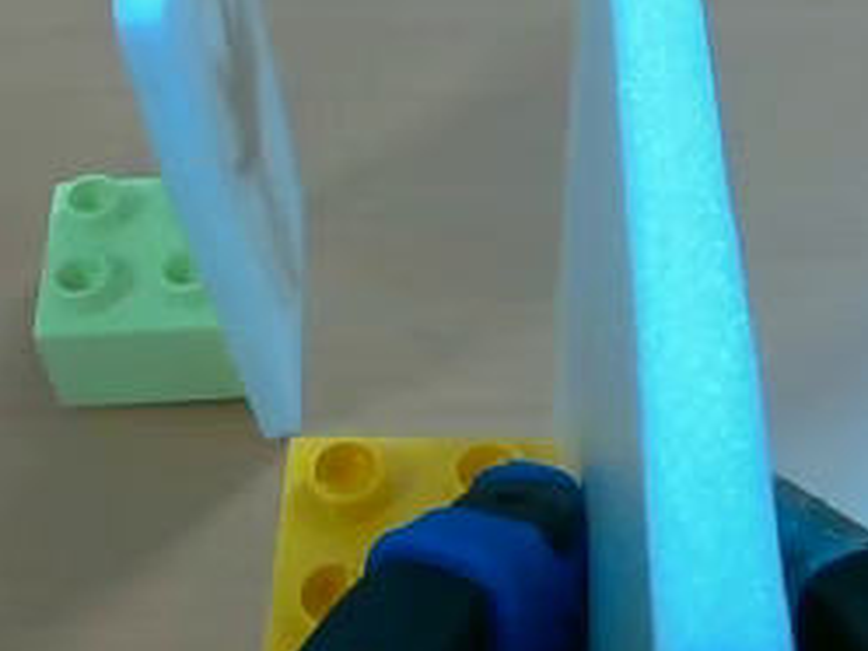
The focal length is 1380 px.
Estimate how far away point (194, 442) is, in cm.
21.1
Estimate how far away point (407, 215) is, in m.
0.24
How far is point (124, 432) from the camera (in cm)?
21.1
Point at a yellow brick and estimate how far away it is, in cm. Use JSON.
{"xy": [313, 537], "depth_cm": 17.6}
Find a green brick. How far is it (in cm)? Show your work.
Position in the image: (134, 285)
Edges: (125, 181), (139, 401)
Size in the image = sqrt((139 - 125)^2 + (401 - 181)^2) = 220 px
Actual size ≈ 3.3 cm
Depth = focal length * actual size / size in the image = 1380 * 3.3 / 220 = 20.7 cm
